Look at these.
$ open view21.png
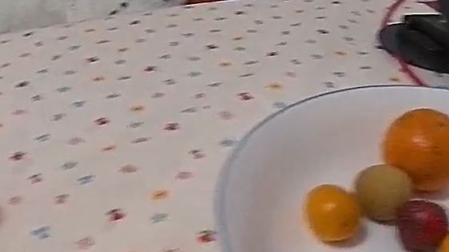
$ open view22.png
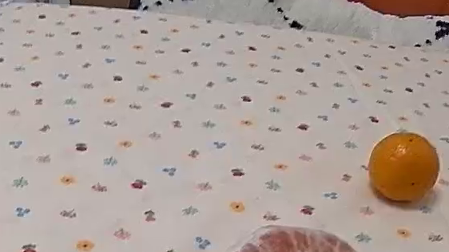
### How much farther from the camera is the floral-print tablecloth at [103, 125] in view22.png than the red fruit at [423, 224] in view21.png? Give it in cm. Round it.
9

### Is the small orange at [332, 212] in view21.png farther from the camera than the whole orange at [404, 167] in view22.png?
no

